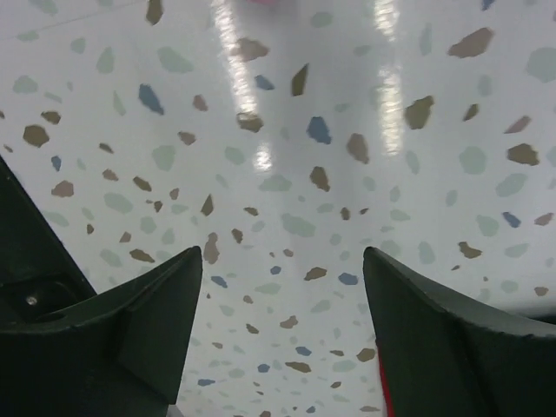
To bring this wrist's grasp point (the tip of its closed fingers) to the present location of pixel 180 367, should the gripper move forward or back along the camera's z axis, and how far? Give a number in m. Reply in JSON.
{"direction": "back", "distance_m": 0.031}

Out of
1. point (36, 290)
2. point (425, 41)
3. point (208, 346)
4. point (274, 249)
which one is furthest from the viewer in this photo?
point (208, 346)

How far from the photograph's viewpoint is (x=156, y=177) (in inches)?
9.17

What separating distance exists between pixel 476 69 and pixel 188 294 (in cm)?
18.0

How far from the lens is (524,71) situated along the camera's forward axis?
0.576ft

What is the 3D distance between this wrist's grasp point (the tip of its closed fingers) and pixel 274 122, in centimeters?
9.1

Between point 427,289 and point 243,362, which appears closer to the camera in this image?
point 427,289

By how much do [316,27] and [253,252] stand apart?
0.516ft

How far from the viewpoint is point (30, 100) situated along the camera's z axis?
0.692 feet

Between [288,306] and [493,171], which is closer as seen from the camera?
[493,171]

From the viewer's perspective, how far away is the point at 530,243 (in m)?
0.232

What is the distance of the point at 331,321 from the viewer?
0.968ft

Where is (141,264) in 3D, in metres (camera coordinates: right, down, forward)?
(-0.118, 0.042, 0.280)

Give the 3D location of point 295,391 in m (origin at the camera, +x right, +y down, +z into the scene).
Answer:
(0.011, 0.188, 0.360)

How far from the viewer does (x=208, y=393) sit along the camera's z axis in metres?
0.381

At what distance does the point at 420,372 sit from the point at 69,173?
24.9 centimetres

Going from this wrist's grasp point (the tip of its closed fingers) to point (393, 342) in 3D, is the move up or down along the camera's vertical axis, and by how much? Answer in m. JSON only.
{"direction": "down", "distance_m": 0.023}

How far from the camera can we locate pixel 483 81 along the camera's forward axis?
0.590 ft

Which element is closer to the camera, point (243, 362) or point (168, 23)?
point (168, 23)

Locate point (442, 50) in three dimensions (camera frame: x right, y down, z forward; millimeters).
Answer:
(81, -84, 174)

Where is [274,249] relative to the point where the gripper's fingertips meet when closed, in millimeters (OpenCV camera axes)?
(-6, 9, 108)

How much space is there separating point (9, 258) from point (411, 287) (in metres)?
0.329

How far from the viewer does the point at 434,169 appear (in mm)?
210

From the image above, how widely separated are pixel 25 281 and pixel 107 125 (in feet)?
0.549

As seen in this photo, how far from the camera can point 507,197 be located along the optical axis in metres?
0.215

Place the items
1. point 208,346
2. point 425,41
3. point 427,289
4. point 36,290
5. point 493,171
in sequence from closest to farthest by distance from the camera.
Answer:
point 427,289
point 425,41
point 493,171
point 36,290
point 208,346

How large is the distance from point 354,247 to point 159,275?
0.551ft
